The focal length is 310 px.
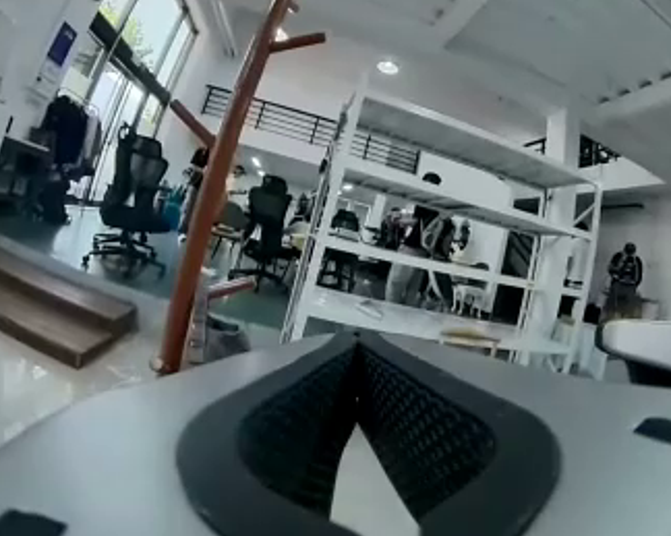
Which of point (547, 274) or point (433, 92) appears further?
point (433, 92)

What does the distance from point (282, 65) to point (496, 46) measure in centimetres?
595.4

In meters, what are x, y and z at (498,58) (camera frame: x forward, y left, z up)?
(2.081, -1.433, 1.738)

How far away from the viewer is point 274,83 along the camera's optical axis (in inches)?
255.95

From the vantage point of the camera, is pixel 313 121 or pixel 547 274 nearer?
pixel 547 274

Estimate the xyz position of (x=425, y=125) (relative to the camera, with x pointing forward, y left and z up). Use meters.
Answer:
(1.697, -0.551, 0.845)

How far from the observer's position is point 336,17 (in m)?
1.83

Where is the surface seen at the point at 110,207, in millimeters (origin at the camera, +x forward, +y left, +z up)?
(2197, 1802, 384)

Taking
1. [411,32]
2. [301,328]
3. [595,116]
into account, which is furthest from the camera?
[595,116]

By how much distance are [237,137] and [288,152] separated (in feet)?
22.91

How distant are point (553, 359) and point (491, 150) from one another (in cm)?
187.3

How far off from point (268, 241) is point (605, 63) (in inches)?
135.68

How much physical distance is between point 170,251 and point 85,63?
9.420 feet

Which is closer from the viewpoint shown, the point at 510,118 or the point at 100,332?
the point at 100,332

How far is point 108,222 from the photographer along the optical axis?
221.5 centimetres

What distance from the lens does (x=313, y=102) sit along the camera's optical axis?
6.65 meters

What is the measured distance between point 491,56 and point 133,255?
3.64 meters

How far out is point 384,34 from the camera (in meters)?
1.89

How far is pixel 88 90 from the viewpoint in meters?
3.25

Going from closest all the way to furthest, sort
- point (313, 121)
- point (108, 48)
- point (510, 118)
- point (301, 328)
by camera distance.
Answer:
point (301, 328) < point (108, 48) < point (510, 118) < point (313, 121)

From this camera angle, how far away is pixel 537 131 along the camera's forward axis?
5.27 metres

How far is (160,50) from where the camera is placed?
4.45 m

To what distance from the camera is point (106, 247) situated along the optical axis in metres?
2.53
